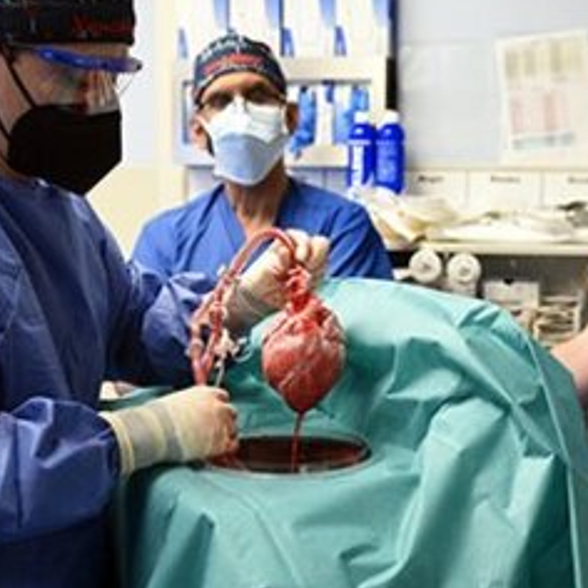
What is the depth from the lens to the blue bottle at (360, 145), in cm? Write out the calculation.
Edge pixels: (363, 111), (361, 187)
True size across the line of sight ≈ 18.3 cm
Size in pixels = √((363 − 361)² + (187 − 111)²) = 76 px
Focal length ≈ 1100 px
Depth = focal length × true size ÷ size in pixels = 1100 × 18.3 ÷ 76 = 264.9 cm
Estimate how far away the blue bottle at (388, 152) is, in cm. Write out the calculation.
Edge pixels: (391, 110), (390, 191)
True size across the line of sight ≈ 19.4 cm
Size in pixels = √((391 − 390)² + (191 − 110)²) = 81 px
Depth = focal length × true size ÷ size in pixels = 1100 × 19.4 ÷ 81 = 263.5 cm
